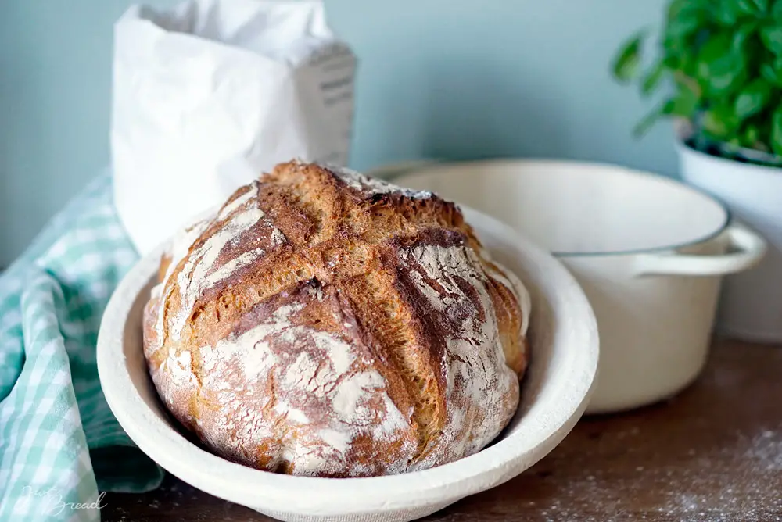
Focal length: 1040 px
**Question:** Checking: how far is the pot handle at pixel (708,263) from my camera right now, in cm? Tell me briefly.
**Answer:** I'd say 60.8 centimeters.

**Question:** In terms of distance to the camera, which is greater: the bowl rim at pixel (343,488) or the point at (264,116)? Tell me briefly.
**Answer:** Looks like the point at (264,116).

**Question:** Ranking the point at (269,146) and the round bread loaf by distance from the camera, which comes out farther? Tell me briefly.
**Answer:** Looks like the point at (269,146).

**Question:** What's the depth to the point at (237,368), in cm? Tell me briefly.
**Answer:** Depth: 50.2 centimeters.

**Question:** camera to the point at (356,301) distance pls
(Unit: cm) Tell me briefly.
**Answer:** Estimated at 51.0 centimeters.

